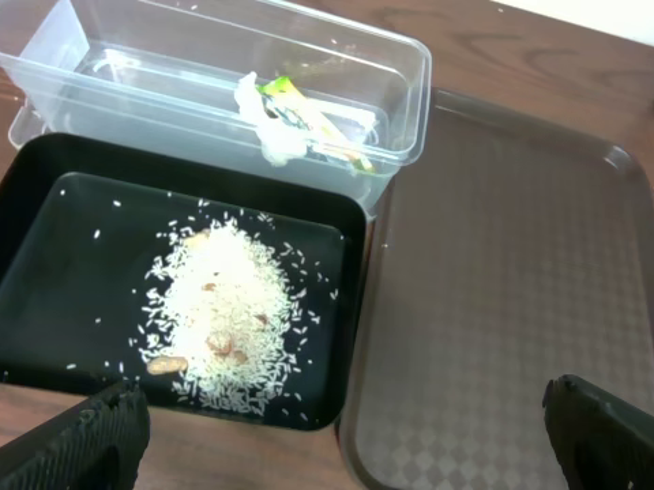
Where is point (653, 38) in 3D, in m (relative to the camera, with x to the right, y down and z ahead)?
(0.467, -0.295, 0.609)

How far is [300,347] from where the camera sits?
0.348 m

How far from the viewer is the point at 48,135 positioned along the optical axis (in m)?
0.347

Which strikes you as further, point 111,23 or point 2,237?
point 111,23

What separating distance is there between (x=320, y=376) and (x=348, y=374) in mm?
34

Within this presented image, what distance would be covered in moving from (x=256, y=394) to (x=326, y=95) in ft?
0.956

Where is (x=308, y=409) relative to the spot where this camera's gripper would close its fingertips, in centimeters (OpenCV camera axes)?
(-1.6, 8.8, 23.4)

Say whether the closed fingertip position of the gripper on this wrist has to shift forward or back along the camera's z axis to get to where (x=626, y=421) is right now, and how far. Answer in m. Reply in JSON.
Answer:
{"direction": "back", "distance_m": 0.026}

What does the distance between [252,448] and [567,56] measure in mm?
603

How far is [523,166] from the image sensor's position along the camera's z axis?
0.474 m

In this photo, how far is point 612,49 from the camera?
597mm

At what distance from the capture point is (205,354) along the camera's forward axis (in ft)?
1.088

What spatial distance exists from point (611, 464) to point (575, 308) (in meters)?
0.382

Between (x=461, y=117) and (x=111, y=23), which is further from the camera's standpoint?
(x=461, y=117)

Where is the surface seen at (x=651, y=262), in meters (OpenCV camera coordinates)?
(0.340, 0.018, 0.446)

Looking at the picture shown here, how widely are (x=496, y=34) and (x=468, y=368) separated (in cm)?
44.1

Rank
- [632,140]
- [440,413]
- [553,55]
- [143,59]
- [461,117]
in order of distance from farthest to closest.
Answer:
1. [553,55]
2. [632,140]
3. [461,117]
4. [143,59]
5. [440,413]

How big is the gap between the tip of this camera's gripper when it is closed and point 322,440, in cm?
25.3

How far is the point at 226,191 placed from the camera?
15.02 inches

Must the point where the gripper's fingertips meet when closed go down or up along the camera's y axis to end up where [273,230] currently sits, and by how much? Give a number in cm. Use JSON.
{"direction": "up", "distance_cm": 4.6}

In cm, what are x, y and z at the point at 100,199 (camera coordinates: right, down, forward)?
(-18.9, -3.8, 37.5)

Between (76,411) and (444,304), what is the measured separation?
1.128ft

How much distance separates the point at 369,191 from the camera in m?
0.378

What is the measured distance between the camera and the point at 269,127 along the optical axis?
1.033 feet

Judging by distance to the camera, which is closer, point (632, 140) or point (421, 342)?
point (421, 342)

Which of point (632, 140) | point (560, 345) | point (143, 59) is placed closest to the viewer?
point (560, 345)

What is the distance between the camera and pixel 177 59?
442 mm
